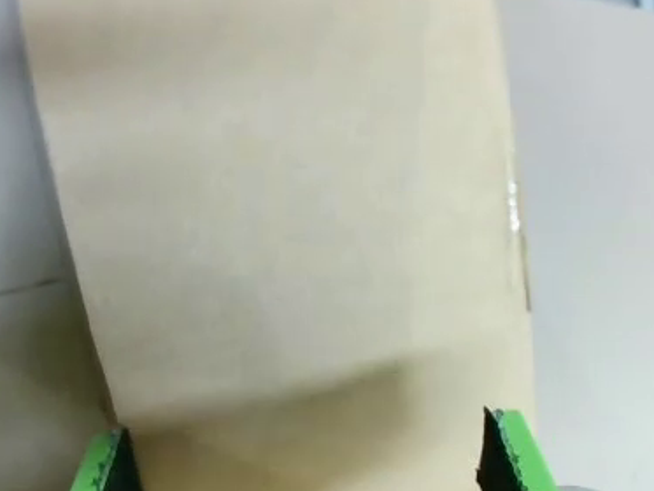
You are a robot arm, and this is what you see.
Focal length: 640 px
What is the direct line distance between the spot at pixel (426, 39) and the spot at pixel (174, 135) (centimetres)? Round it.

Around 6 centimetres

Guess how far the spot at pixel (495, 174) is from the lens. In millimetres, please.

Around 156 millimetres

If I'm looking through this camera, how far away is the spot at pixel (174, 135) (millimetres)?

Around 125 millimetres

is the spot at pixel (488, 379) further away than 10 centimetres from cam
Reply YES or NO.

YES

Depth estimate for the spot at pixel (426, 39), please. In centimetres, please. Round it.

Around 14 centimetres

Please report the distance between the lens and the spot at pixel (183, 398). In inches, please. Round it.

Around 5 inches

